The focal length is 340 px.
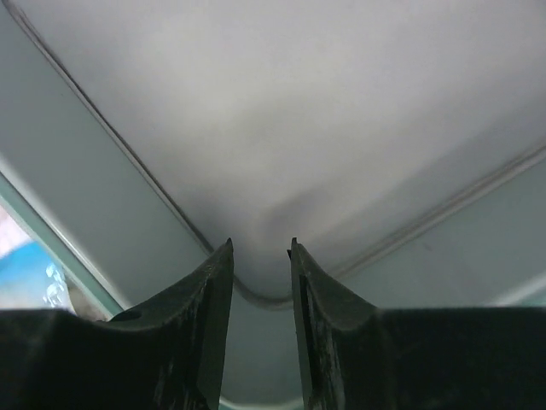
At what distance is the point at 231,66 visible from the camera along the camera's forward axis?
0.479ft

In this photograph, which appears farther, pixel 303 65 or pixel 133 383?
pixel 303 65

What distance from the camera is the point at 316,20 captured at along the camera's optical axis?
139 mm

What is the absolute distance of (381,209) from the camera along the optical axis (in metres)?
0.156

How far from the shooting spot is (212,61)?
0.146m

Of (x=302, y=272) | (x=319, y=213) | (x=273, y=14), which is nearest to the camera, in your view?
(x=302, y=272)

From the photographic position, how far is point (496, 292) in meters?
0.139

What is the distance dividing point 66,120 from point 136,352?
148 mm

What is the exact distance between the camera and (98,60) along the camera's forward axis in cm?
15.1

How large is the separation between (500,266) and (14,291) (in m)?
0.281

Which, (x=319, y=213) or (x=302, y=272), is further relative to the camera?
(x=319, y=213)

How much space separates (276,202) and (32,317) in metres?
0.130

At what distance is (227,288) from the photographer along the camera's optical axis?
13.2cm

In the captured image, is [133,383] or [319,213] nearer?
[133,383]

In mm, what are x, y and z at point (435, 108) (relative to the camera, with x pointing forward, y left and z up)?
(144, -69, 43)

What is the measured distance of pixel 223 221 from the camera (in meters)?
0.168

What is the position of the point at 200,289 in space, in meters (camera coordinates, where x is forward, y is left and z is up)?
(0.094, 0.021, -0.023)

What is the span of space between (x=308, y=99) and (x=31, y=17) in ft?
0.437

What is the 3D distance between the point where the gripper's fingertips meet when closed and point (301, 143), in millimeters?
52

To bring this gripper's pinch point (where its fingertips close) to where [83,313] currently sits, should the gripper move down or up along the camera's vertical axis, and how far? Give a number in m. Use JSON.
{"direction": "down", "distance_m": 0.047}

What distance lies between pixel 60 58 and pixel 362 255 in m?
0.170

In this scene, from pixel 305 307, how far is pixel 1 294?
9.05 inches

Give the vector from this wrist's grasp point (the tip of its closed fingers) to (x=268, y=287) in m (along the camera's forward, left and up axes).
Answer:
(0.031, -0.002, -0.024)

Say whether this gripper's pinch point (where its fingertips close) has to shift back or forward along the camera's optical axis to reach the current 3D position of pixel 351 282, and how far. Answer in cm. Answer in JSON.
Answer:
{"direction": "forward", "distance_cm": 1.9}

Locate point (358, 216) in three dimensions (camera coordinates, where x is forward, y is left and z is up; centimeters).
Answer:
(15.8, -3.9, -0.5)

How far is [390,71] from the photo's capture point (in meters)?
0.142

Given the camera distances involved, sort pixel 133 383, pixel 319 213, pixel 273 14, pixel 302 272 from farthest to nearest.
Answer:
pixel 319 213, pixel 273 14, pixel 302 272, pixel 133 383
